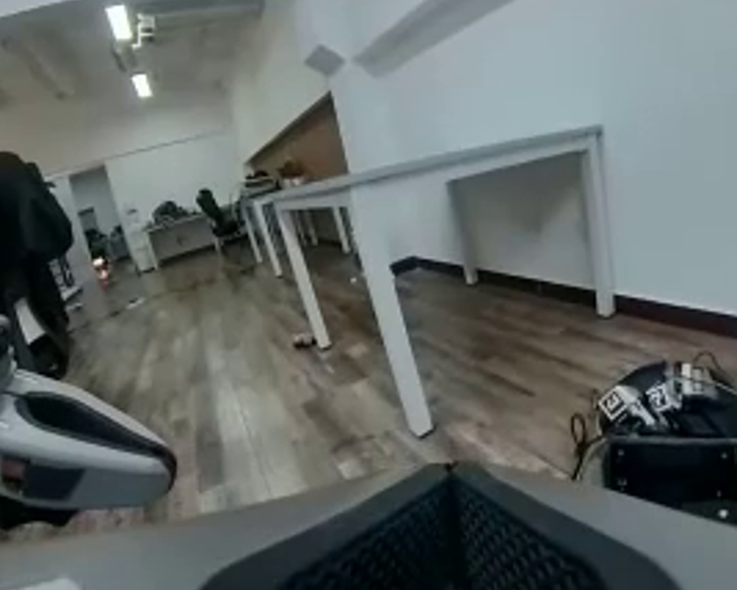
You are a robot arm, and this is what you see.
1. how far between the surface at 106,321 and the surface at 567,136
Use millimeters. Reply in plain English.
The vector from the surface at 106,321 to the surface at 567,136 has a length of 4589 mm.
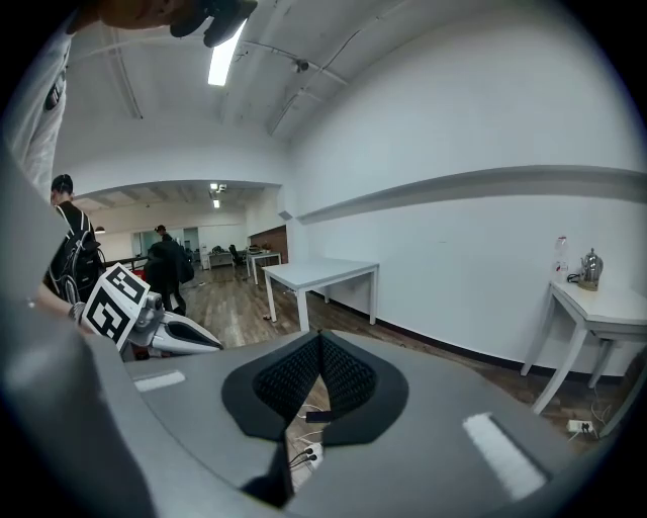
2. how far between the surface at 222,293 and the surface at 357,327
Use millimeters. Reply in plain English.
The vector from the surface at 222,293 to the surface at 357,327 has a length of 3084 mm.
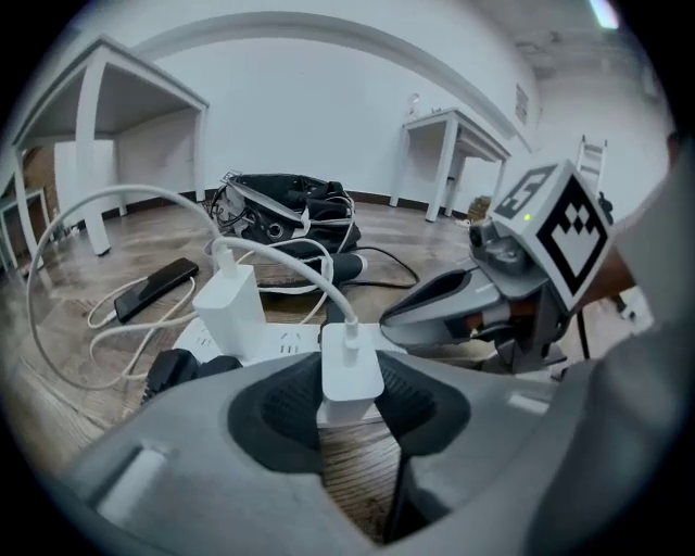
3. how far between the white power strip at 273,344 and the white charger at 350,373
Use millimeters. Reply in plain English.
The vector from the white power strip at 273,344 to the white charger at 350,373 has a length of 87 mm.
